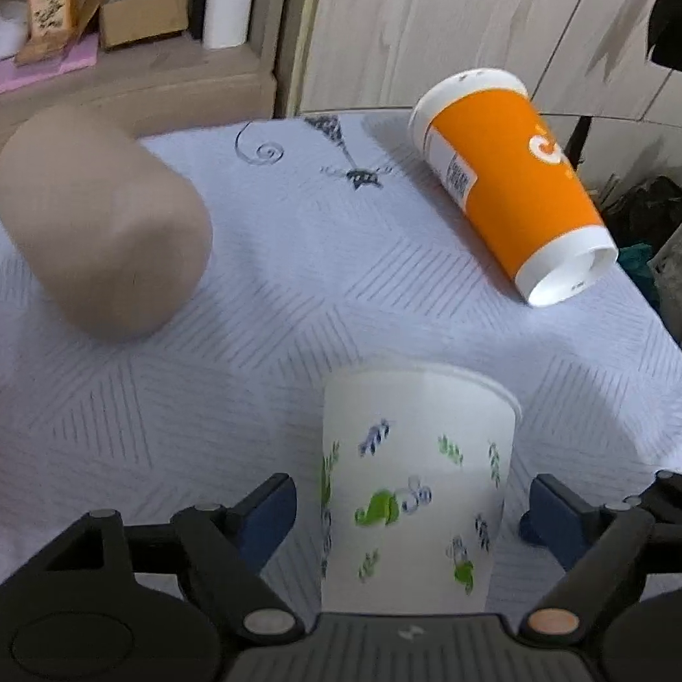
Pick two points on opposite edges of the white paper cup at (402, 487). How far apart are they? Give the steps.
True span ~ 5.7 cm
Endpoints: (322, 485), (504, 491)
Span in the image = sqrt((504 - 322)**2 + (491 - 485)**2) = 182 px
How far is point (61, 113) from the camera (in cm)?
15.5
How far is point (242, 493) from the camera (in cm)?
17.8
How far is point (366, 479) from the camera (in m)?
0.136
